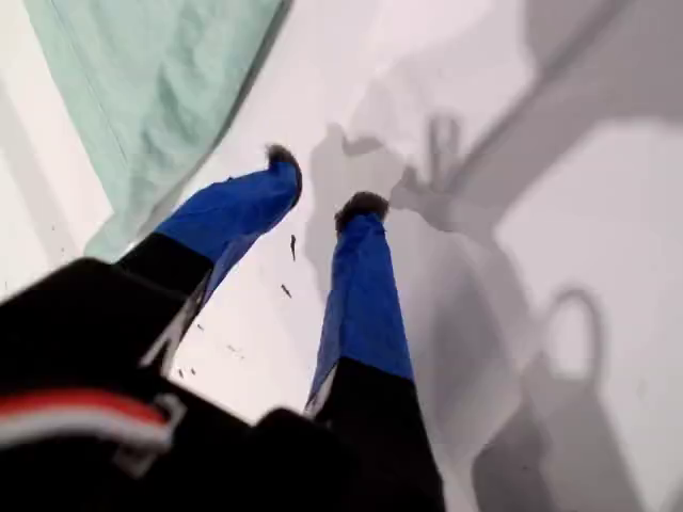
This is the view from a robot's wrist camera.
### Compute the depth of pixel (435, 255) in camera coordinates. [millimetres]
about 169mm

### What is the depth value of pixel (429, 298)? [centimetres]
about 17.6cm

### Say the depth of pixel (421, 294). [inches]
about 7.0in

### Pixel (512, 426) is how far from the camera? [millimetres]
about 172mm

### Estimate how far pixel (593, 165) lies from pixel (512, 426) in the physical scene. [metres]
about 0.087m

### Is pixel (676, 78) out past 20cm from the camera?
nope

